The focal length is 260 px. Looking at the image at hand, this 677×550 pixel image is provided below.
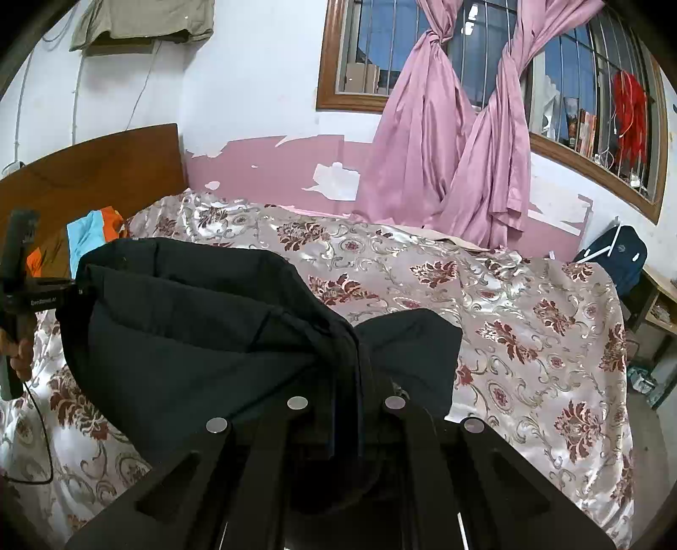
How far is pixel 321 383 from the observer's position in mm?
95

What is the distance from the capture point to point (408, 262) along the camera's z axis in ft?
2.496

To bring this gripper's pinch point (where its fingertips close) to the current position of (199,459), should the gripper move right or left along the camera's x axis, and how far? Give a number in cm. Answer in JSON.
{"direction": "left", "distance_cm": 4.1}

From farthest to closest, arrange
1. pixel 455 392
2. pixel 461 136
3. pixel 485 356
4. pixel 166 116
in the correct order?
pixel 166 116 > pixel 461 136 > pixel 485 356 > pixel 455 392

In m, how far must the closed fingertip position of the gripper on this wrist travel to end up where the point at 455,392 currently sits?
0.297

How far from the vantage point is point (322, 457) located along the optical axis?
0.216 ft

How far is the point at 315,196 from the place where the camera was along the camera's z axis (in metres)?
1.140

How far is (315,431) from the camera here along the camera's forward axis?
7.1cm

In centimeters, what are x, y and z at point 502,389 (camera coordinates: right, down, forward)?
(29.3, 18.8, 37.5)

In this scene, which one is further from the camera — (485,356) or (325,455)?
(485,356)

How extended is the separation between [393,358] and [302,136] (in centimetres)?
105.6

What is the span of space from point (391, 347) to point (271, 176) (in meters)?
1.113

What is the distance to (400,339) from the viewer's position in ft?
1.060

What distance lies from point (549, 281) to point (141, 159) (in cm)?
192.0

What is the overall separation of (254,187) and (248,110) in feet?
1.359

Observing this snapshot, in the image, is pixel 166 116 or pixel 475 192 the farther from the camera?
pixel 166 116

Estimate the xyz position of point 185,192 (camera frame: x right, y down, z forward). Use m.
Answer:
(-0.906, -0.546, 1.253)

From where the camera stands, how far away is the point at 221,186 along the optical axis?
4.194 feet

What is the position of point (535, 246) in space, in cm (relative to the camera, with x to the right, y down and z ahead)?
(82.0, -16.7, 85.8)

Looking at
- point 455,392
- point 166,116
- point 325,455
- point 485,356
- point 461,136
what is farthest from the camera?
point 166,116

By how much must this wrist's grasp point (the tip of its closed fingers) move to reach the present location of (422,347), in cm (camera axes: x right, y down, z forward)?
(10.2, 4.2, 18.1)

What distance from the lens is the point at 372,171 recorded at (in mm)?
974

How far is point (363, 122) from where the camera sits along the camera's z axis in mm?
898

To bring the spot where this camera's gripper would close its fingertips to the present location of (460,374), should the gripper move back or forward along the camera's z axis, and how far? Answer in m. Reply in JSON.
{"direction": "forward", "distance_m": 0.233}

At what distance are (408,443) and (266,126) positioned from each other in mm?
1308

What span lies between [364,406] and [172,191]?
1580 millimetres

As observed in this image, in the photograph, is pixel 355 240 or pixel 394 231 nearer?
pixel 355 240
